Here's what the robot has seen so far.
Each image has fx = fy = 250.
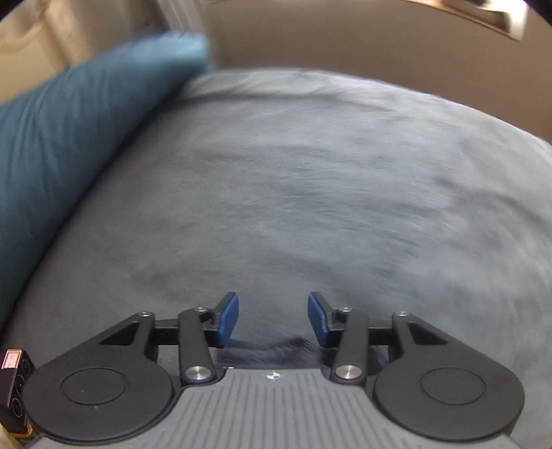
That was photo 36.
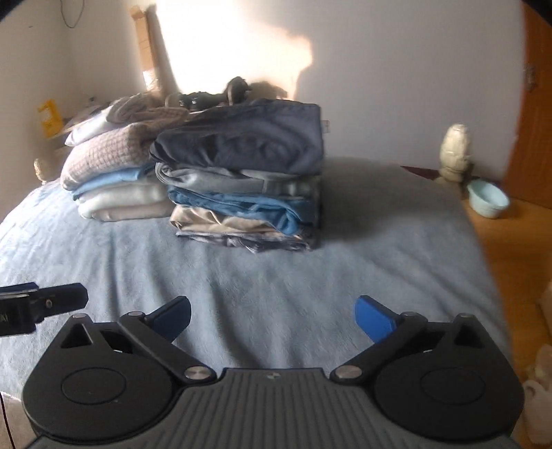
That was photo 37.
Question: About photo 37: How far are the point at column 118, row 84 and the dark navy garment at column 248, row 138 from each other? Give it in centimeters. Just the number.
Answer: 184.0

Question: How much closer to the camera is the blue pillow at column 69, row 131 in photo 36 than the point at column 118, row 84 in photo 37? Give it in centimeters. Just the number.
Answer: 108.8

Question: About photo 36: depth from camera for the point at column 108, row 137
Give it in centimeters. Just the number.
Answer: 35.2

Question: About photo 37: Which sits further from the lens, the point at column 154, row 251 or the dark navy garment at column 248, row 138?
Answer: point at column 154, row 251

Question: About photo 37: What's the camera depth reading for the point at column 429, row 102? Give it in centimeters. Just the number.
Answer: 106.1

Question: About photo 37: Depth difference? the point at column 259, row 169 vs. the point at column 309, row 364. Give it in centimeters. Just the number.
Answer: 7.1

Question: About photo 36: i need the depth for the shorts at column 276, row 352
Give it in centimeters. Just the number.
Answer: 20.3

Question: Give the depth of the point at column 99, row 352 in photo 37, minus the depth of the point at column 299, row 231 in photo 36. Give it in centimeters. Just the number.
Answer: -22.6

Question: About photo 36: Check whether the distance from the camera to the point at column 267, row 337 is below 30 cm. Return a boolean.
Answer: true

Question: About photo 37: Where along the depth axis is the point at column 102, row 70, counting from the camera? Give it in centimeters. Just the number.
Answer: 131.3

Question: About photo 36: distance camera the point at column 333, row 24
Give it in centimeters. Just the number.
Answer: 75.9

